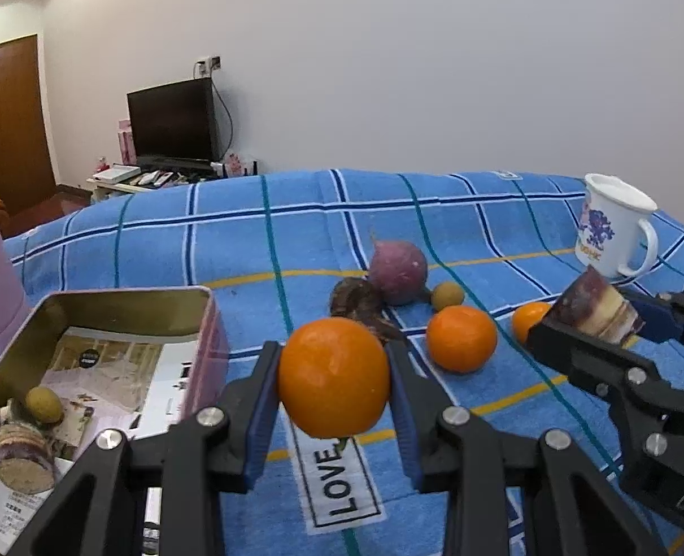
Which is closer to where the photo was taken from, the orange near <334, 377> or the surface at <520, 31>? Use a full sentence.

Measured from the camera, the closer of the orange near <334, 377> and the surface at <520, 31> is the orange near <334, 377>.

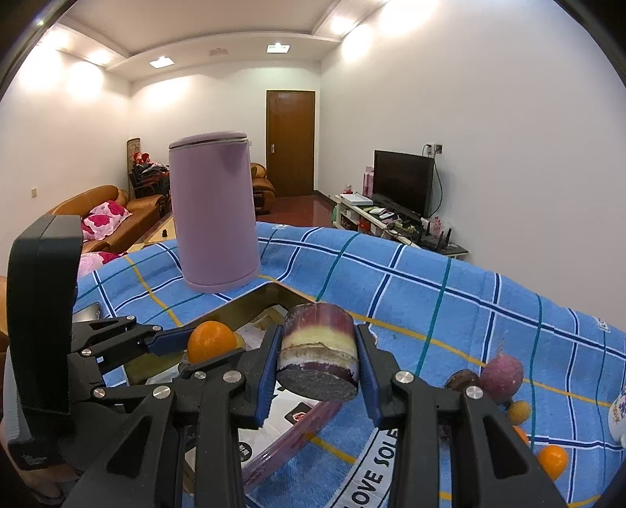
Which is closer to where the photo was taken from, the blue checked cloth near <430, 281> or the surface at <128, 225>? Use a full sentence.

Measured from the camera, the closer of the blue checked cloth near <430, 281> and the surface at <128, 225> is the blue checked cloth near <430, 281>.

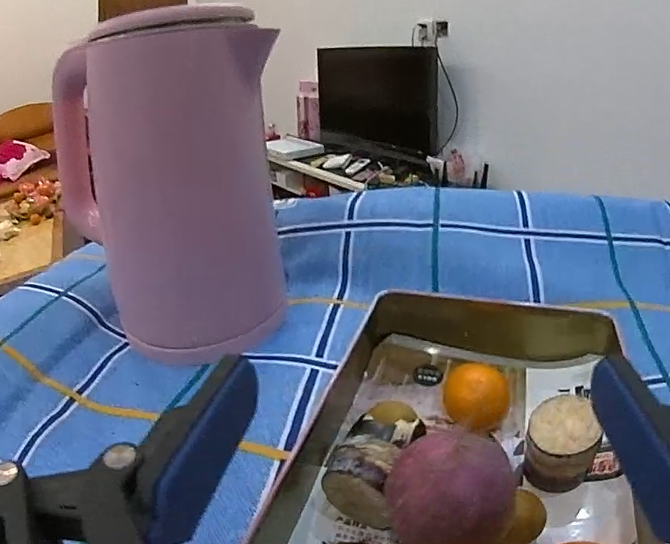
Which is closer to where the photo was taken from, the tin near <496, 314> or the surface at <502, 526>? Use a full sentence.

Measured from the camera, the closer of the tin near <496, 314> and the surface at <502, 526> is the surface at <502, 526>.

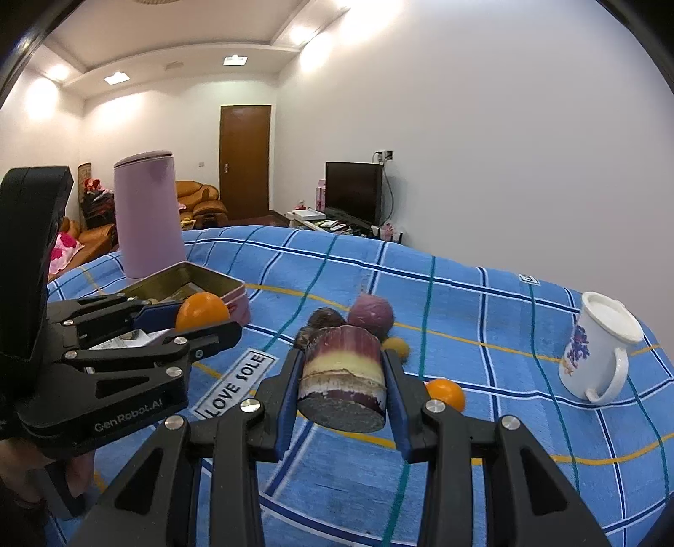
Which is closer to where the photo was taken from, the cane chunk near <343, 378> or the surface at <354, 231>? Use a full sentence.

Measured from the camera, the closer of the cane chunk near <343, 378> and the surface at <354, 231> is the cane chunk near <343, 378>.

